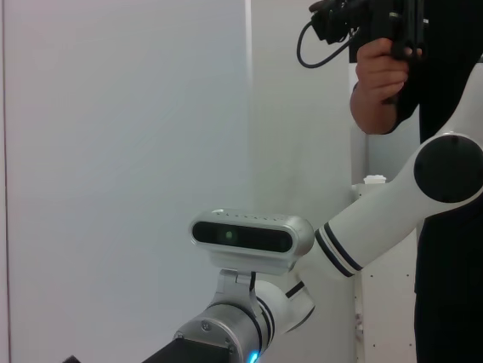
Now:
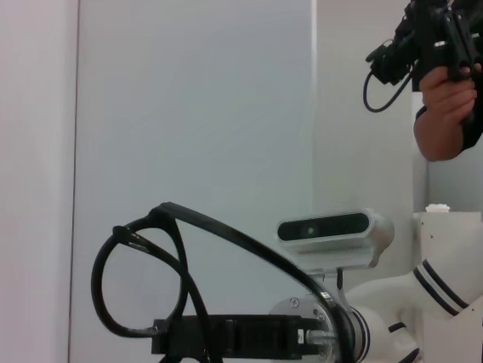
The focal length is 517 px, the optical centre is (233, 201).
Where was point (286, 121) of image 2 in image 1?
[223, 101]
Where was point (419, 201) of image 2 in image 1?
[358, 172]
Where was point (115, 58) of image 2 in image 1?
[43, 36]
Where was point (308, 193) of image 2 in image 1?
[246, 172]
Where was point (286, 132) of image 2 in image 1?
[224, 112]
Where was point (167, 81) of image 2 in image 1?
[100, 60]
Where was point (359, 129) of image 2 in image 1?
[299, 104]
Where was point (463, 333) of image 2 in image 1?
[398, 297]
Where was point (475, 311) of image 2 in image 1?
[410, 276]
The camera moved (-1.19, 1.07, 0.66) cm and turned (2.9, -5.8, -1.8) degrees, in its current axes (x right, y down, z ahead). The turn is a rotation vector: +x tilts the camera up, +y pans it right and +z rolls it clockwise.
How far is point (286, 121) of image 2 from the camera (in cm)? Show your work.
Same point in image 1: (223, 101)
Lens distortion: small
Corrected for the turn = (223, 101) rotated by (-2.9, 5.8, 1.8) degrees = (278, 128)
Shift in x = 278 - 286 = -8 px, too small to triangulate
Estimated depth ≈ 82.8 cm
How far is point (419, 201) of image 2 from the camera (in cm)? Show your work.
Same point in image 1: (358, 172)
Lens distortion: small
Corrected for the turn = (358, 172) rotated by (-2.9, 5.8, 1.8) degrees = (415, 203)
Shift in x = 415 - 419 = -4 px, too small to triangulate
Estimated depth ≈ 339.9 cm
